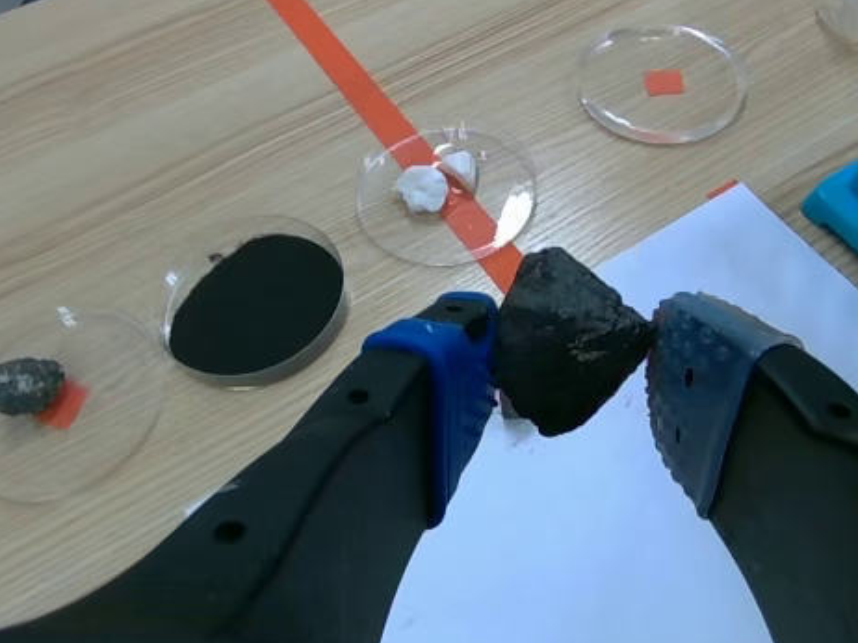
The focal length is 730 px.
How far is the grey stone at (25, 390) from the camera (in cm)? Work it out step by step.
Actual size ≈ 2.3 cm
Opposite edges: (25, 357), (25, 413)
Size in pixels = 413 − 357 = 56 px
Depth = focal length × actual size / size in pixels = 730 × 2.3 / 56 = 30.0 cm
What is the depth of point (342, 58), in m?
0.436
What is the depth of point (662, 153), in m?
0.385
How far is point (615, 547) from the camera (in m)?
0.277
